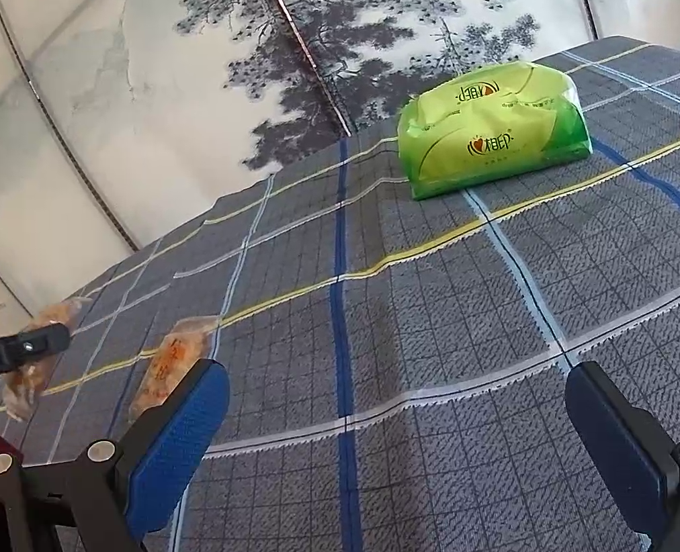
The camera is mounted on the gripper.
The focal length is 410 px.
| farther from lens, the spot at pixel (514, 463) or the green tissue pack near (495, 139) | The green tissue pack near (495, 139) |
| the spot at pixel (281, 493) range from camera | 6.8 inches |
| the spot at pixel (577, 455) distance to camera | 4.7 inches |
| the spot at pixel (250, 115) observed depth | 24.6 inches |
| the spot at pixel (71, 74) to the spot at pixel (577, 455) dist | 33.4 inches |
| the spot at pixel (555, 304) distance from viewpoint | 6.8 inches |
